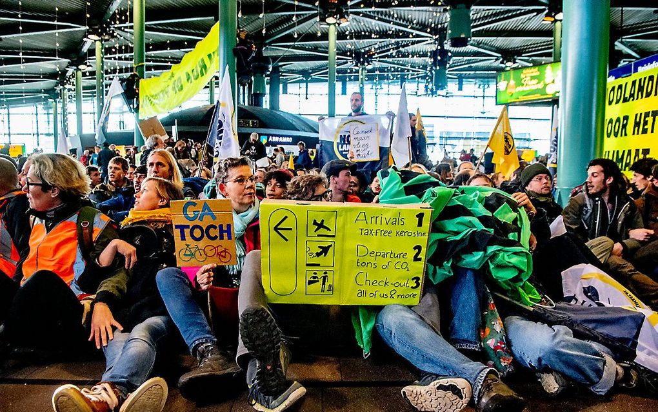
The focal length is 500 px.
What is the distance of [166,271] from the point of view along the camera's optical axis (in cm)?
277

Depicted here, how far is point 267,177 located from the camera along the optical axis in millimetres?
4262

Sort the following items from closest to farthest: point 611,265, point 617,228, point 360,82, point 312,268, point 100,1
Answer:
point 312,268
point 611,265
point 617,228
point 100,1
point 360,82

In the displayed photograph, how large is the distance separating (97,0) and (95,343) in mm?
16844

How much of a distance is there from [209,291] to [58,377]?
2.95ft

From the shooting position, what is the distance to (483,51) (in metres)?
25.0

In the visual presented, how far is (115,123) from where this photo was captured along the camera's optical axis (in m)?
29.5

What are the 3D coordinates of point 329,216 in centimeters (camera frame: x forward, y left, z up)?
(243, 0, -5)

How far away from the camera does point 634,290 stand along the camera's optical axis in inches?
131

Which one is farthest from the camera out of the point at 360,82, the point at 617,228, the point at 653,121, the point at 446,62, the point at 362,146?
the point at 360,82

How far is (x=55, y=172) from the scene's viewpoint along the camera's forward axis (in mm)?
2867

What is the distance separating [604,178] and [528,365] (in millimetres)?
2300

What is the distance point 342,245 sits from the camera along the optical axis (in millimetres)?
2479

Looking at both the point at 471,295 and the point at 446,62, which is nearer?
the point at 471,295

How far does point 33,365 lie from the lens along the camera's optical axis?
2.82 meters

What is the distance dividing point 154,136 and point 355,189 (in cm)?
322

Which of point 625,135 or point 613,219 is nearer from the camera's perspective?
point 613,219

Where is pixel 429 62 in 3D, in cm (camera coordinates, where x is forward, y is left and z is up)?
(2338, -468, 666)

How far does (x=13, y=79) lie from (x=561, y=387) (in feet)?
116

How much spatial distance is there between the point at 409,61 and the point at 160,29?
13581mm

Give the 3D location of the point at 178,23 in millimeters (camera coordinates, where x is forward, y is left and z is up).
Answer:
(19734, 5900, 7138)

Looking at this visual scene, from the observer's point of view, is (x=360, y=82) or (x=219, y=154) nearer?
(x=219, y=154)

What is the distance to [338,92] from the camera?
1383 inches
